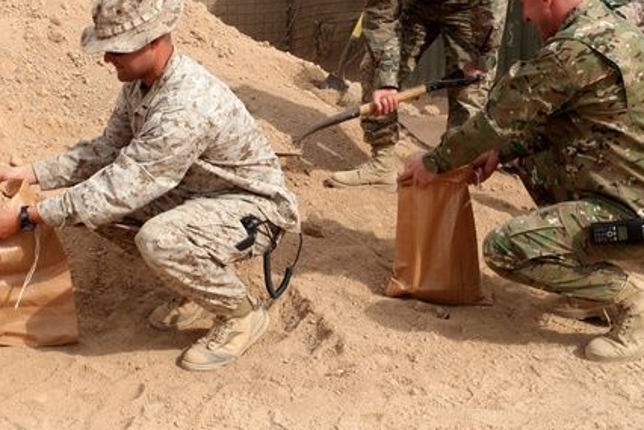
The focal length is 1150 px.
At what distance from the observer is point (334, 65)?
936cm

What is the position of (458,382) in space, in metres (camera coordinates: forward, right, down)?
(4.03, 0.47, 0.57)

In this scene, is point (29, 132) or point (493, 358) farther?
point (29, 132)

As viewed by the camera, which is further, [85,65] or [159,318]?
[85,65]

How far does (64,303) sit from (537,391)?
173 centimetres

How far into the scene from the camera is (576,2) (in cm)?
407

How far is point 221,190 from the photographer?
418 centimetres

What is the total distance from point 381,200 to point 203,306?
1.77m

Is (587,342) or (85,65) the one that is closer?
(587,342)

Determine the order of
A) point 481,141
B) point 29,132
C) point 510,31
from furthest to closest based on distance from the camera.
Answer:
point 510,31 → point 29,132 → point 481,141

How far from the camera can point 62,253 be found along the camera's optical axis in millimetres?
4258

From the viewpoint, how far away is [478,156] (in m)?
4.30

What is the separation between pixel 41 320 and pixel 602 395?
6.59 ft

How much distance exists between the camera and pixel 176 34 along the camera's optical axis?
6922mm

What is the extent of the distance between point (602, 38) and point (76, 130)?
3.04 metres

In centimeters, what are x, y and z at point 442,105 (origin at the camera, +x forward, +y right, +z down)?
(807, 84, -77)

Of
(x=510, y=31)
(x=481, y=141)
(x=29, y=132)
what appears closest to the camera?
(x=481, y=141)

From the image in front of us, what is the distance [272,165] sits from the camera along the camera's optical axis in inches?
167

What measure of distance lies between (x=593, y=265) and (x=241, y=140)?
1345 millimetres

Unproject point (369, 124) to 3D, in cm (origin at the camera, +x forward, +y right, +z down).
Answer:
(617, 26, -49)

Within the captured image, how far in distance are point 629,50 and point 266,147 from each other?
1.33 meters

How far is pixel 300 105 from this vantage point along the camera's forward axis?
683 centimetres

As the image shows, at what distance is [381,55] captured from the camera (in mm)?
5984
